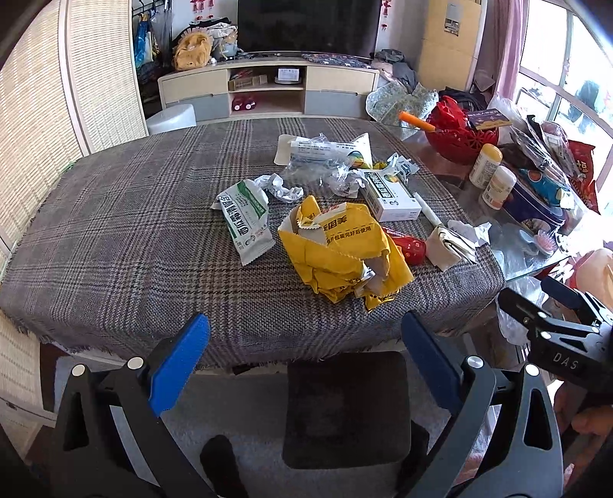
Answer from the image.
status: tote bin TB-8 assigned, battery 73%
So how far away from us is the green-white wrapper seen at column 247, row 218 in this picture? (in millimetres) No need to be exact. Just the number.
270
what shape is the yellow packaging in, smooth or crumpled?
It's crumpled.
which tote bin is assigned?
TB-8
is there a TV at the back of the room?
yes, on the cabinet
What is the depth value of point column 235, row 96? (in millimetres) No need to be exact. Just the number.
1386
Going by depth from the camera, is the plaid tablecloth seen at column 115, row 238 the nearer one relative to the crumpled yellow bag seen at column 341, row 253? Answer yes or no.
no
How far back from the lens is point column 410, row 426? (in millimetres) No need to be exact. Just the number.
259
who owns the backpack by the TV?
can't tell from a photo
